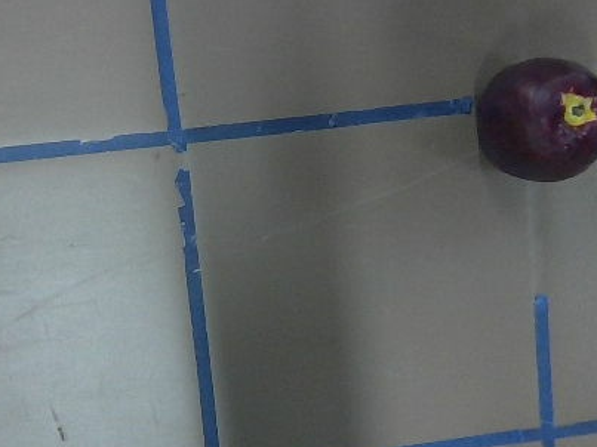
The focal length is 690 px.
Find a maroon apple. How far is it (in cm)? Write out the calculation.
Location: (544, 114)
Edges: (545, 58), (545, 181)
Size in the image = 181 − 58 = 123 px
Real size ≈ 7.3 cm
Depth = focal length × real size / size in the image = 690 × 7.3 / 123 = 41.0 cm
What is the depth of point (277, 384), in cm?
47.5
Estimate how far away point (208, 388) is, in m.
0.473
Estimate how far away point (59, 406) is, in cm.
46.8
